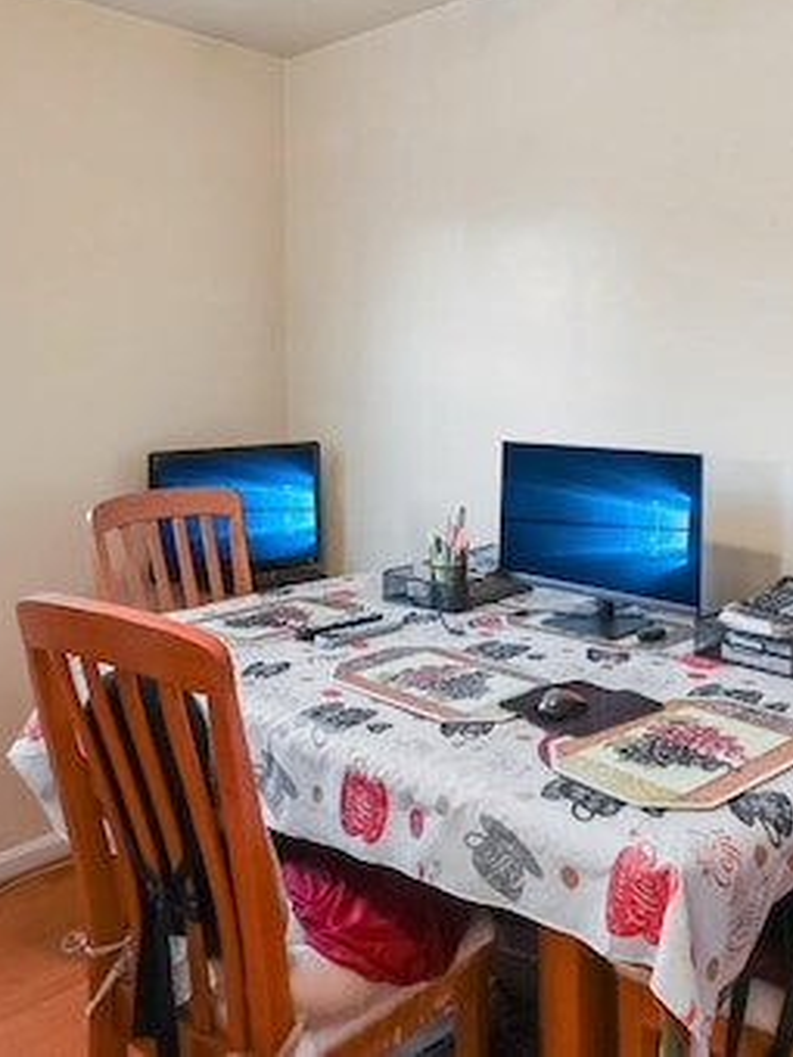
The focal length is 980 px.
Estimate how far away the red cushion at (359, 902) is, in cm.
145.4
